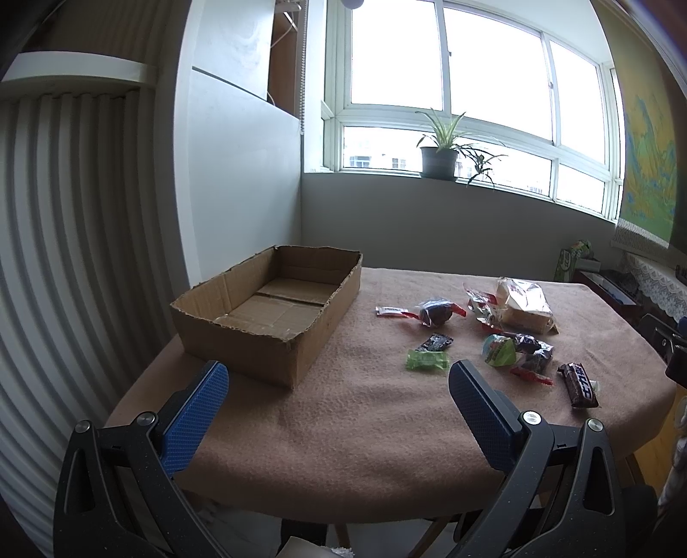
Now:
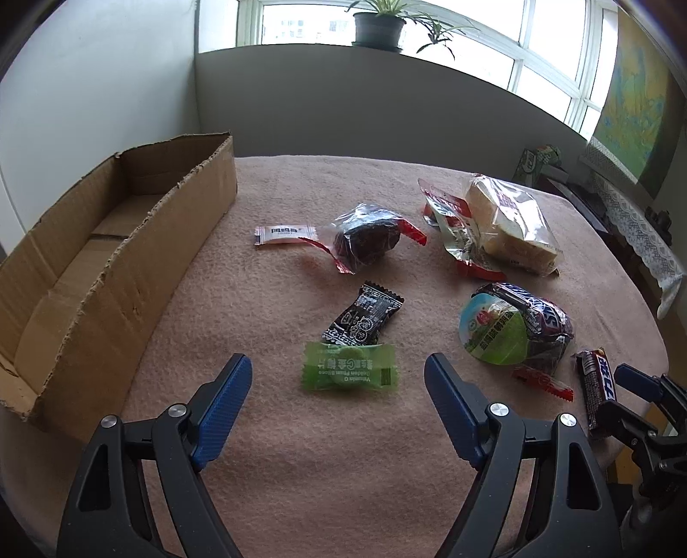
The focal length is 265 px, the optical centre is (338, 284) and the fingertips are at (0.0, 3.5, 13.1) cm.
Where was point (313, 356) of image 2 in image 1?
[412, 355]
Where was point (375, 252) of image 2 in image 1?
[439, 319]
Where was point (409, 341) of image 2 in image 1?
[455, 356]
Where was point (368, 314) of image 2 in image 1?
[436, 342]
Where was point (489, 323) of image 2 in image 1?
[496, 347]
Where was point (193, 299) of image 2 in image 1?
[347, 333]
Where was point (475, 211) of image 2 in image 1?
[499, 300]
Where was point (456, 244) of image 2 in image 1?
[483, 316]
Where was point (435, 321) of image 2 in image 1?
[468, 350]
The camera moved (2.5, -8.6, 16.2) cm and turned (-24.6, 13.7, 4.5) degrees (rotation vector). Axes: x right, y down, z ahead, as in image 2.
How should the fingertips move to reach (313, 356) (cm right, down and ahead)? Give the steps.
Match in image 1: (412, 355)
Lens distortion: small
With the camera's turn undone = (412, 355) rotated by (24.6, -13.7, -4.5) degrees = (346, 235)
Shift in y = 235 - 356 = -121 px
Pixels from centre = 235 - 284 = -49 px
Depth = (focal length * move down - pixels from centre * move ahead) / shift = (265 * (-8.6) - (-49) * 16.2) / (-121) = (-2279 - (-793.8)) / (-121) = -1485.2 / (-121) = 12.3 cm
Right of the camera = (x - centre x) * depth / focal length = (313 - 338) * 12.3 / 265 = -1.2 cm
Down from the camera = (y - centre y) * depth / focal length = (356 - 284) * 12.3 / 265 = 3.3 cm
From the fingertips = (right, down, depth) - fingertips = (-1.2, 3.3, 12.3) - (0.0, 3.5, 13.1) = (-1.2, -0.2, -0.8) cm
Is that point where the fingertips would close? yes
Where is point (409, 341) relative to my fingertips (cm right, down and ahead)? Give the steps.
Match in image 1: (455, 356)
Lens distortion: too large to triangulate
Estimated depth: about 14.7 cm
Right of the camera: about 4.1 cm
Down from the camera: about 3.3 cm
From the fingertips = (right, down, depth) - fingertips = (4.1, 3.3, 14.7) - (0.0, 3.5, 13.1) = (4.1, -0.2, 1.6) cm
Is that point where the fingertips would close? no
